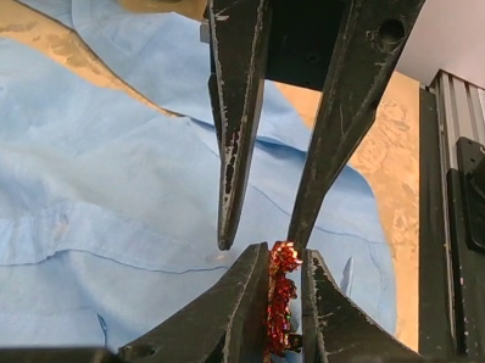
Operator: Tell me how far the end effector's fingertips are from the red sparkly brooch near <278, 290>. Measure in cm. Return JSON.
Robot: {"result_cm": 1.6}
